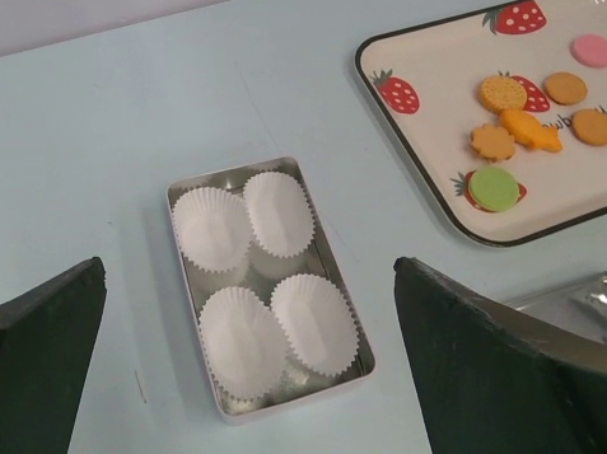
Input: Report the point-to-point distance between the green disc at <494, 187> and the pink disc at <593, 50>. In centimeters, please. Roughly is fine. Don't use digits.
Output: twenty-four centimetres
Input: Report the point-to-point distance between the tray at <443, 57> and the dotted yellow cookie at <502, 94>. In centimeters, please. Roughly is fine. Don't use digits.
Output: eight centimetres
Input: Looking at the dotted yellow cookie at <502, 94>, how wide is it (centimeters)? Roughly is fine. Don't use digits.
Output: five centimetres
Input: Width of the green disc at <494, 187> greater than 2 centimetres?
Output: yes
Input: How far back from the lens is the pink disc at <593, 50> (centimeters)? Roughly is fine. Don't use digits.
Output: fifty-four centimetres
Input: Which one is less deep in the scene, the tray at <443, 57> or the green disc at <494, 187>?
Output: the green disc
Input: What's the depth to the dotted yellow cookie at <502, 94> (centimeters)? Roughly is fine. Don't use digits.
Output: fifty centimetres
